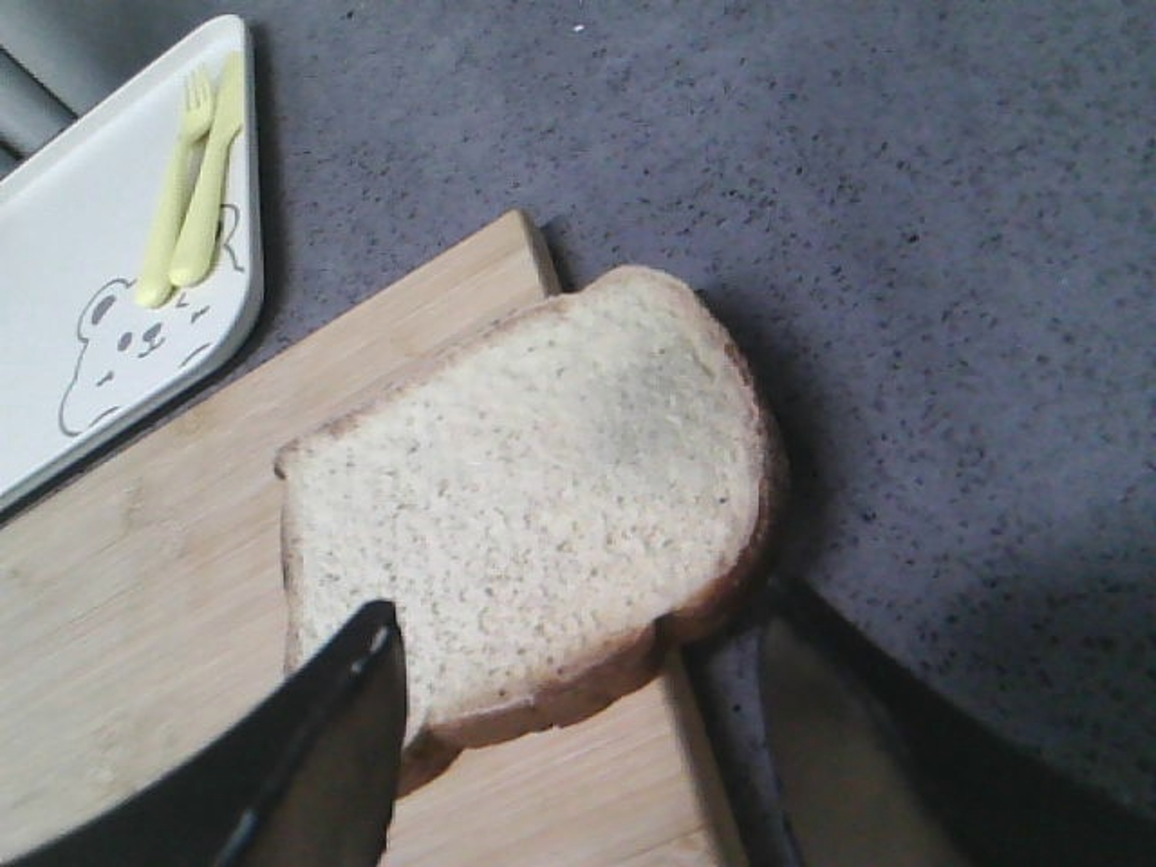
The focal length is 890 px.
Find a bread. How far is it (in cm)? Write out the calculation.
Position in the image: (560, 501)
Edge pixels: (289, 667), (756, 396)
Size in pixels = sqrt((756 - 289)^2 + (667 - 396)^2) = 540 px
Physical size: about 13.6 cm
Distance from the camera = focal length * physical size / size in pixels = 890 * 13.6 / 540 = 22.4 cm
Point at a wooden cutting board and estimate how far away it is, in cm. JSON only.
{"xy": [141, 604], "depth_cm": 29.9}
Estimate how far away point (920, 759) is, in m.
0.07
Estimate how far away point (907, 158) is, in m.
0.25
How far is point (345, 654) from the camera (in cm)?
9.6
